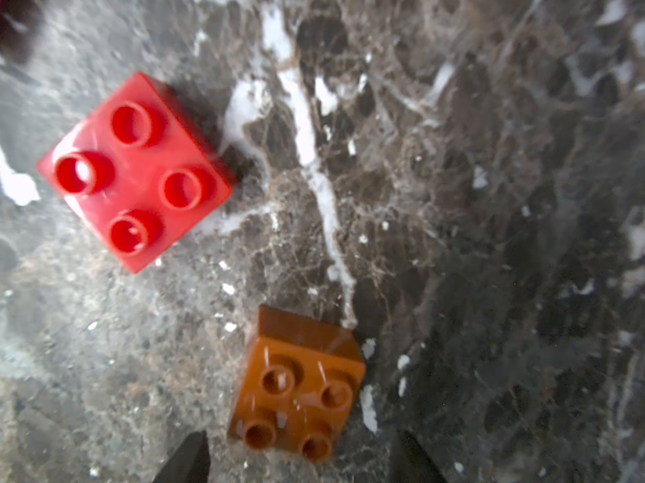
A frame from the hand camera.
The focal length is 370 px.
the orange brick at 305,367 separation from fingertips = 2cm
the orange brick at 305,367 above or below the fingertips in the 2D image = above
